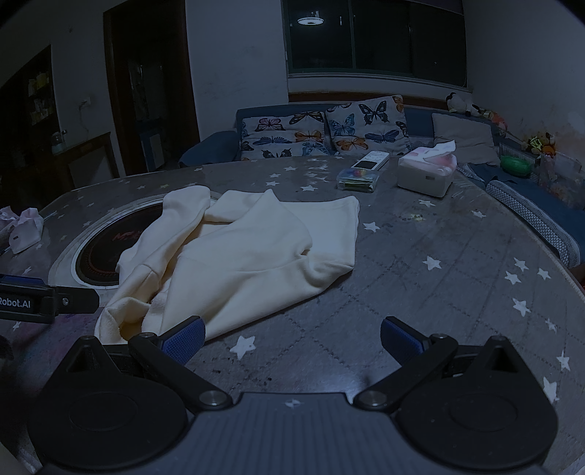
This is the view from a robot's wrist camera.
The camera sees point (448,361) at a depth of 7.3 centimeters.
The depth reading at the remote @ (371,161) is 53.2 centimeters.
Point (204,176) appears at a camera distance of 56.2 centimeters.
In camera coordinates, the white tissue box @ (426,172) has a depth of 39.0 centimeters.
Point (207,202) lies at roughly 41.5 centimeters from the camera.
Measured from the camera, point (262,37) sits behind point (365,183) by 121.2 centimeters.
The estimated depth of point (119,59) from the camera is 168.4 centimeters.
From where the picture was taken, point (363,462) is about 3.7 centimeters away.
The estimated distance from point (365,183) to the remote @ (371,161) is 14.8 centimeters.
